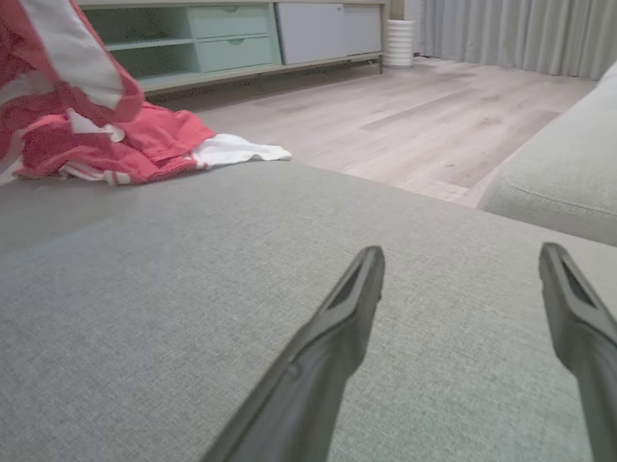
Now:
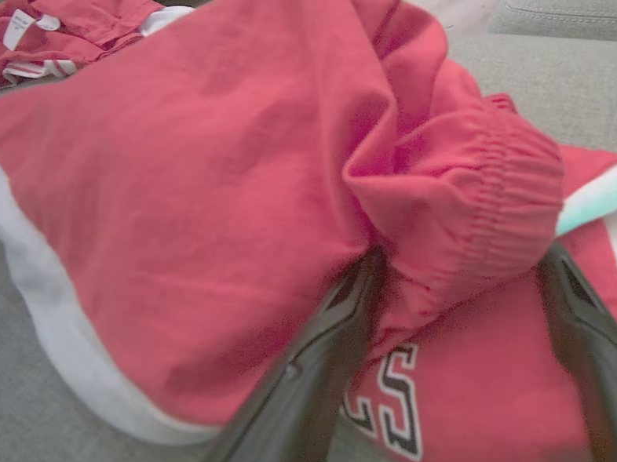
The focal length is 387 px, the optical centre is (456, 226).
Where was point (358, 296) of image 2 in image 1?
on the gripper
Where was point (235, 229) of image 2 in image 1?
hidden
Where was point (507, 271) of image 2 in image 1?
out of view
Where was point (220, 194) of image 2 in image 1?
hidden
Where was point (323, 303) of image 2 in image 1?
on the gripper
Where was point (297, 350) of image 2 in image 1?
on the gripper
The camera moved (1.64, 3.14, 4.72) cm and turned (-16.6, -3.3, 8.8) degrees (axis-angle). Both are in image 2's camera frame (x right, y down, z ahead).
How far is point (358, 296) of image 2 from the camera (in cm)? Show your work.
In image 1: it moves with the camera, so can't triangulate
Estimated depth ≈ 8.7 cm
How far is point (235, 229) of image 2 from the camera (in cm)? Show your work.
In image 1: hidden, so can't triangulate
Estimated depth ≈ 9.1 cm
